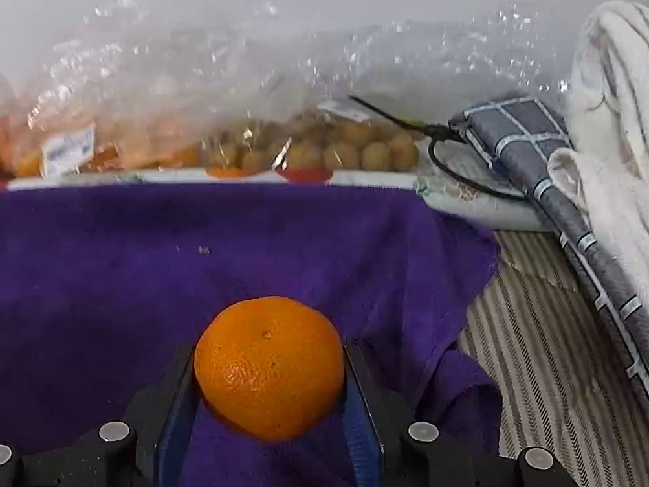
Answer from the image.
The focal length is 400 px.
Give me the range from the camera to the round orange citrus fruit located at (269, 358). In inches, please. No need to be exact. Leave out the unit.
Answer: 4
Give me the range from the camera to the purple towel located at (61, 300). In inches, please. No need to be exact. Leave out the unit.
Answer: 8
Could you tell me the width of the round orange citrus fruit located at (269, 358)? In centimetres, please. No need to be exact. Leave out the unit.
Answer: 4
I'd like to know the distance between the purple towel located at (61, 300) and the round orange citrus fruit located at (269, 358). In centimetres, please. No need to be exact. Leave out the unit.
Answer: 16
